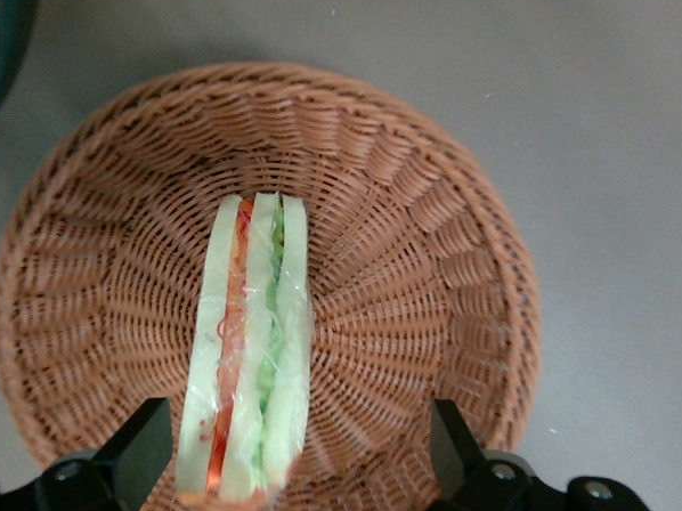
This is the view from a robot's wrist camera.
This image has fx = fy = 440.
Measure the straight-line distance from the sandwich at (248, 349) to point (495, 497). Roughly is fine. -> 5 inches
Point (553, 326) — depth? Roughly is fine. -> 11 inches
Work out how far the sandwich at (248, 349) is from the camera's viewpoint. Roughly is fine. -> 8 inches
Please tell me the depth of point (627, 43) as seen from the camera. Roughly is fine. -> 10 inches
